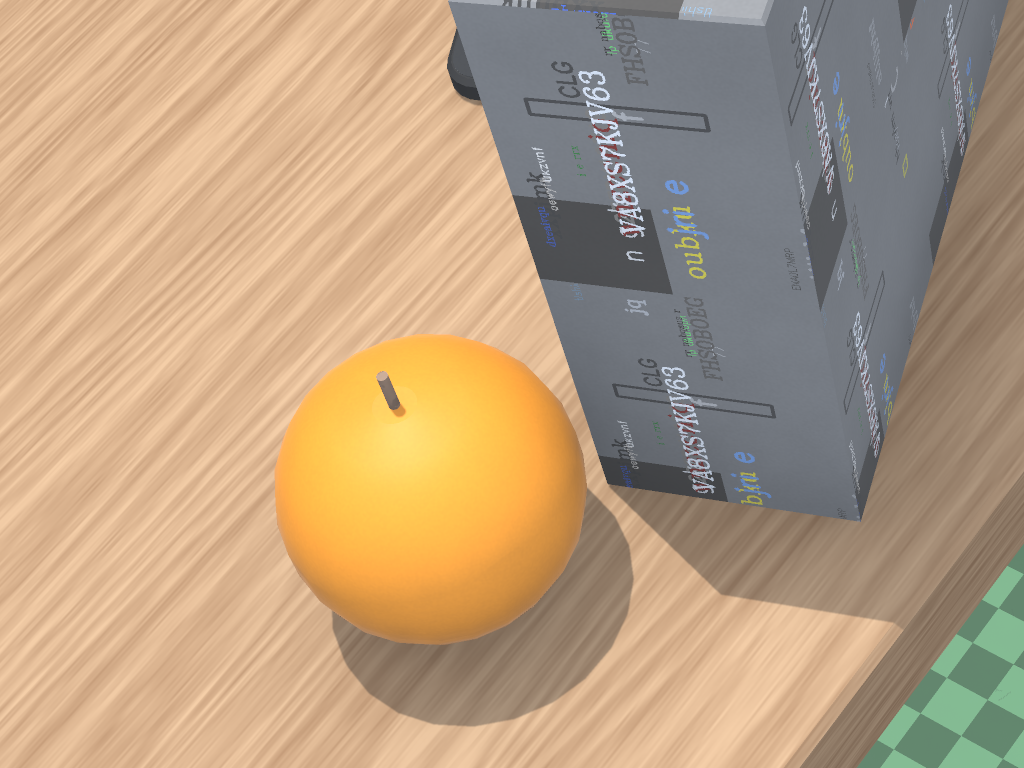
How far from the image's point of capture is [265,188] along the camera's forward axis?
2.139 feet

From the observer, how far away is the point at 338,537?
51.4 cm

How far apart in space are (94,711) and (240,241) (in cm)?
13.8

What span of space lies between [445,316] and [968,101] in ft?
0.452

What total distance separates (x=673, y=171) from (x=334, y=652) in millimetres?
153

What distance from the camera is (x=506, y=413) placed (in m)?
0.518

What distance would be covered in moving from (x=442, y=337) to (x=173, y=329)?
0.382ft

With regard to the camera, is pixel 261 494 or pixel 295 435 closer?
pixel 295 435

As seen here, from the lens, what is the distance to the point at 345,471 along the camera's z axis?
51.4 centimetres

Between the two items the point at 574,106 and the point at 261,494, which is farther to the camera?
the point at 261,494

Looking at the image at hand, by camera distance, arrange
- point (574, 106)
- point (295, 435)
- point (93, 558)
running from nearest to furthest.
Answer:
1. point (574, 106)
2. point (295, 435)
3. point (93, 558)

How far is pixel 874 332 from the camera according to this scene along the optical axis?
0.538 meters

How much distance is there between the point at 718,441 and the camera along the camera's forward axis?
0.540 m

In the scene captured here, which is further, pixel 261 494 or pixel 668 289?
pixel 261 494

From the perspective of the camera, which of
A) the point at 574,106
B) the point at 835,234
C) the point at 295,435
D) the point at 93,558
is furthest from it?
the point at 93,558

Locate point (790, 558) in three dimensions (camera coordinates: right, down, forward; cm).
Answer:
(6.2, 3.9, 54.8)

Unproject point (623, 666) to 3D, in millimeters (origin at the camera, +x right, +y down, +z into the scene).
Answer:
(24, 62, 541)

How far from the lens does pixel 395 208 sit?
2.092 ft

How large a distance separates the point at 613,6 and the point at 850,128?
0.077 m

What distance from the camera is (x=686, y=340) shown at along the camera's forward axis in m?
0.513

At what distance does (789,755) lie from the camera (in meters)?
0.519

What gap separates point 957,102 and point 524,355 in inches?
4.71

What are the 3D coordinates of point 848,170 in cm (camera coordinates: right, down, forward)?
(6.7, -4.3, 49.7)
